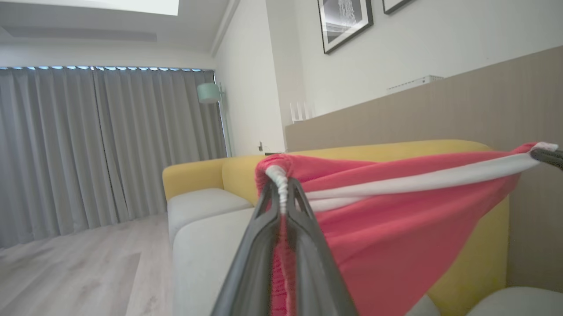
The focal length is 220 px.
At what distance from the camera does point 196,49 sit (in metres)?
3.109

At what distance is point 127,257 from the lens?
5.414 ft

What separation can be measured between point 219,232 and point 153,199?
242.9 centimetres

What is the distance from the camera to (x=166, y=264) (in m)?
1.468

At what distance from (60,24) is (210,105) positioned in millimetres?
1806

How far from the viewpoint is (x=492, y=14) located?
0.738 m

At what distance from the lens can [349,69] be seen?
4.558ft

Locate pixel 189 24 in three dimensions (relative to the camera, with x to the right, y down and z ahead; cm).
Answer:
(-110.9, -173.5, 253.3)

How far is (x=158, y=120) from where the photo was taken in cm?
294.2

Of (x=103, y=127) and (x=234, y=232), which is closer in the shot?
(x=234, y=232)

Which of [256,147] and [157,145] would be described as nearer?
[256,147]

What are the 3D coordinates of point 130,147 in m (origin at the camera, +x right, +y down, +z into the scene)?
(-1.985, -0.274, 2.792)

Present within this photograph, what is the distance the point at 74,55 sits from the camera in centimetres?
244.7

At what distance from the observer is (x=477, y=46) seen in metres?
0.795

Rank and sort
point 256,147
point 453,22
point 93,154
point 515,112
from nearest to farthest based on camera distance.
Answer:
point 515,112
point 453,22
point 256,147
point 93,154

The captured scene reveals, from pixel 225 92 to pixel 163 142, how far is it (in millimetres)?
1111

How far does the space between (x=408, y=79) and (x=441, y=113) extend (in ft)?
1.284
